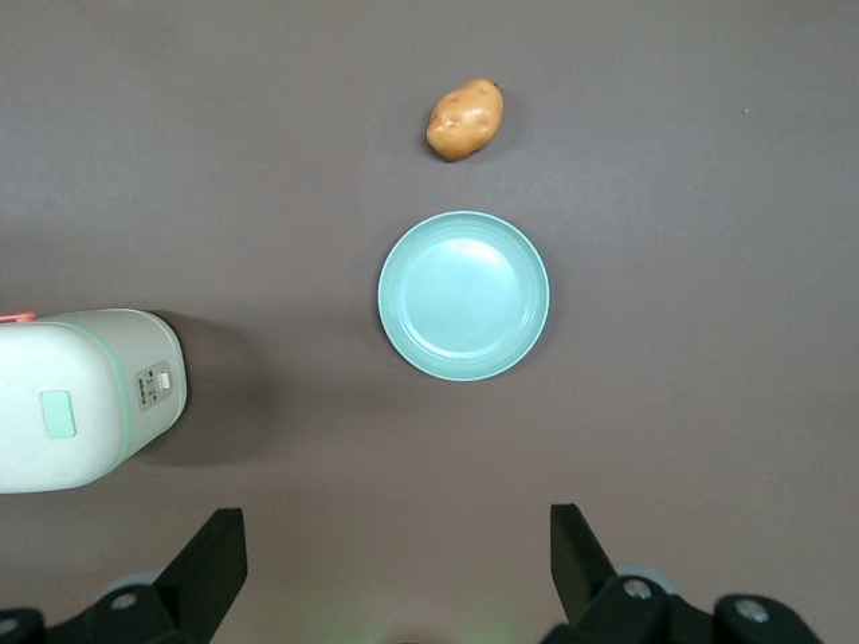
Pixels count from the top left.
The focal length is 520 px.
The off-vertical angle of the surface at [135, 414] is 3 degrees.
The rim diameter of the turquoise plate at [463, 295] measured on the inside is 184 mm.
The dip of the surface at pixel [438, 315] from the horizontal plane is 1 degree.
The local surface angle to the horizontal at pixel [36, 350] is 17 degrees.
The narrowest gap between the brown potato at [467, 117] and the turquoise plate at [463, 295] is 55 mm.
